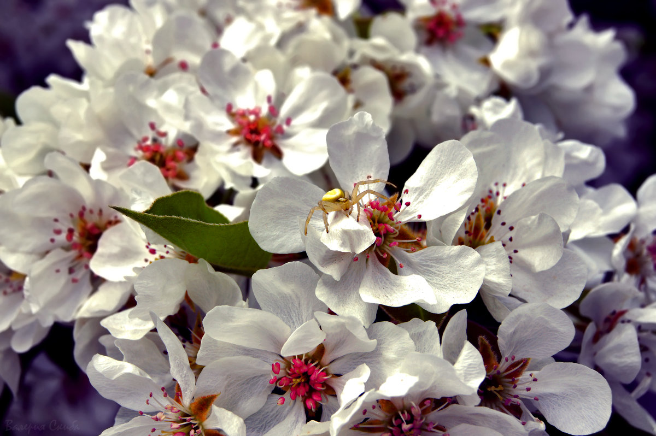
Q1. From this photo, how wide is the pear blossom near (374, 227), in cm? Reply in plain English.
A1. The width across the pear blossom near (374, 227) works out to 3.1 cm.

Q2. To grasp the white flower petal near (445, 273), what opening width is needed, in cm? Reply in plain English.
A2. The true width of the white flower petal near (445, 273) is 1.2 cm.

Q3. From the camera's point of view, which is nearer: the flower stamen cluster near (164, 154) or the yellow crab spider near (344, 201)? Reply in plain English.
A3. Measured from the camera, the closer of the flower stamen cluster near (164, 154) and the yellow crab spider near (344, 201) is the yellow crab spider.

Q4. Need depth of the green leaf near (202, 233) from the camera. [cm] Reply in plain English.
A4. The green leaf near (202, 233) appears at a camera distance of 11.1 cm.

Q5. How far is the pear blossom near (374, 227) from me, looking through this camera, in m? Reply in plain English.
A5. From the viewpoint of this photo, the pear blossom near (374, 227) is 0.115 m away.

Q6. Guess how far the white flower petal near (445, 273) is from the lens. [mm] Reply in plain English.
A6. From the lens, the white flower petal near (445, 273) is about 110 mm away.

